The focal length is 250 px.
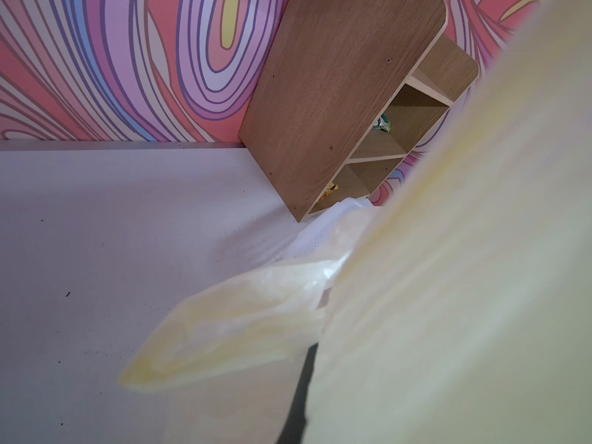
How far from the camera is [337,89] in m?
0.410

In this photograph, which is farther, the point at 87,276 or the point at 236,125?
the point at 236,125

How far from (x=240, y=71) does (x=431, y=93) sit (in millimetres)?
370

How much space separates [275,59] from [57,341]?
0.503m

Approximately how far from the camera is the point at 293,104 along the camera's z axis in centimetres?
48.3

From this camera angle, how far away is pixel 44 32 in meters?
0.329

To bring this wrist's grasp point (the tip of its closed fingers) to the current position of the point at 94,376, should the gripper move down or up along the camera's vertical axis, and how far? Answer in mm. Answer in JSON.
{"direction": "down", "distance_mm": 92}

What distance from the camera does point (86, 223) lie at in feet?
1.149

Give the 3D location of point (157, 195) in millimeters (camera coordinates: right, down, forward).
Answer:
(-217, -40, 422)

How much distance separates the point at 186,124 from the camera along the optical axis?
524 millimetres

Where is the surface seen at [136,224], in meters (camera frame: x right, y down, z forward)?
(-0.223, 0.003, 0.378)

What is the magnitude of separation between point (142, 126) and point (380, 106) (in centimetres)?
42.0

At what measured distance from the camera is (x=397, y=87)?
1.127ft

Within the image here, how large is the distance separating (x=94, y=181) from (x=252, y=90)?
1.097 feet

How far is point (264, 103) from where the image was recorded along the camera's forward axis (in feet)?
1.758

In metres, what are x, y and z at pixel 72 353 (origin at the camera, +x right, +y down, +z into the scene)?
(-0.218, 0.121, 0.272)

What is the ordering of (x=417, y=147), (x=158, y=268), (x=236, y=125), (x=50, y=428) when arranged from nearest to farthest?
(x=50, y=428) < (x=158, y=268) < (x=236, y=125) < (x=417, y=147)

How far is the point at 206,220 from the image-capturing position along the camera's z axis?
1.430ft

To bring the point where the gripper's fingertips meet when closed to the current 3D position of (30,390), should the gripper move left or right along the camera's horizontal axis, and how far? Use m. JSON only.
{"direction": "left", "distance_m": 0.240}

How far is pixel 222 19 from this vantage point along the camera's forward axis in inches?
16.52

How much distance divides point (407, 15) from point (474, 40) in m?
0.394

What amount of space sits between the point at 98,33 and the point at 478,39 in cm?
73.9

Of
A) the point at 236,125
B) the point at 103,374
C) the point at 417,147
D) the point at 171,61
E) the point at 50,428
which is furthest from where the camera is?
the point at 417,147

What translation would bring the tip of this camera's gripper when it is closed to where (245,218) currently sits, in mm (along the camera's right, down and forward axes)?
(-101, -57, 386)

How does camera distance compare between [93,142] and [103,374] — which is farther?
[93,142]

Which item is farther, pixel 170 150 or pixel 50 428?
pixel 170 150

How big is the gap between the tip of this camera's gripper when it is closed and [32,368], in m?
0.304
